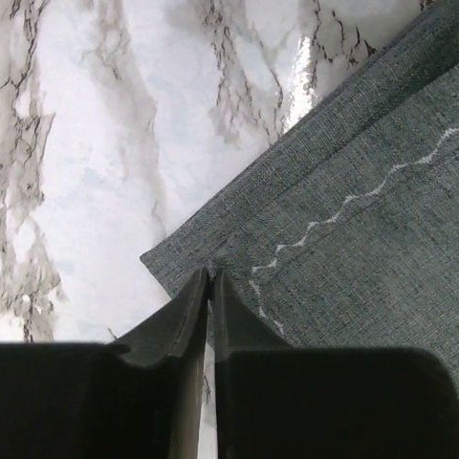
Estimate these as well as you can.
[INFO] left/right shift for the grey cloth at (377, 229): 73 mm to the right
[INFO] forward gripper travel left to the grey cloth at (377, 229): 27 mm
